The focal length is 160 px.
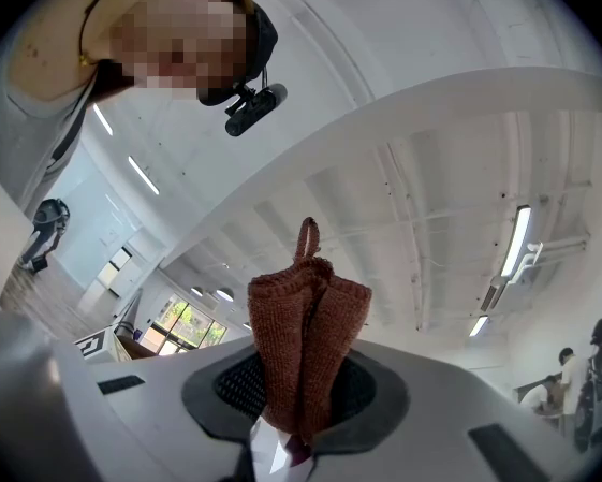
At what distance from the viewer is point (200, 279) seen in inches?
296.61

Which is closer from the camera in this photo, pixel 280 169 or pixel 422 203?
pixel 280 169

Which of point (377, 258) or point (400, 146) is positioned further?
point (377, 258)

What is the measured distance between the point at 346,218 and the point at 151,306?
9.139 metres

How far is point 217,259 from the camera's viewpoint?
6187 mm

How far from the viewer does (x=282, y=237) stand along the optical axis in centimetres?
407.3

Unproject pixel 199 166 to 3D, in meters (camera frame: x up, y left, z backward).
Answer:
(1.901, 2.531, -3.521)

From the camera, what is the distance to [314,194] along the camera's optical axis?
9.593 ft

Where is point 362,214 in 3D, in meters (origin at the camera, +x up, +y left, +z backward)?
(0.487, -1.089, -2.803)

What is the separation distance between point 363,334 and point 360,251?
14.864 ft

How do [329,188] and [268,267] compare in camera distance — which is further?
[268,267]

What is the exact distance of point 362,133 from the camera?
0.781 metres

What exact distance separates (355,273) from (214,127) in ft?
14.981

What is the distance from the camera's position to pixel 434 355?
370.5 cm

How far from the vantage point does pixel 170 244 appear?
5100mm

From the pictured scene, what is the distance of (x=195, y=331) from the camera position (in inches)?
274.21

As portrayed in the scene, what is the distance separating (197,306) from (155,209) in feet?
16.973
